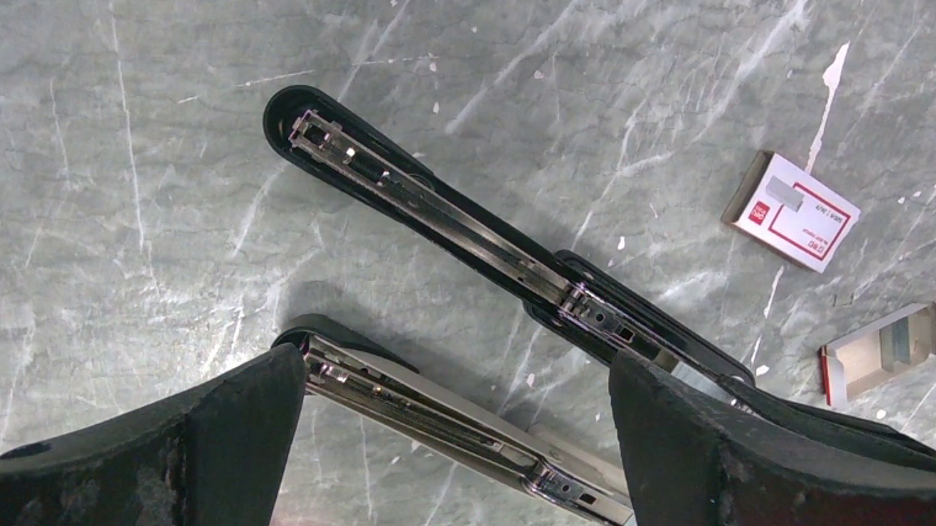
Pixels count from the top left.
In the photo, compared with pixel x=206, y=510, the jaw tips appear higher.
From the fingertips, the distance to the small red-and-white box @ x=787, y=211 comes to 210 millimeters.
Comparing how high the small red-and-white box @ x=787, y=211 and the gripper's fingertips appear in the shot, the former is higher.
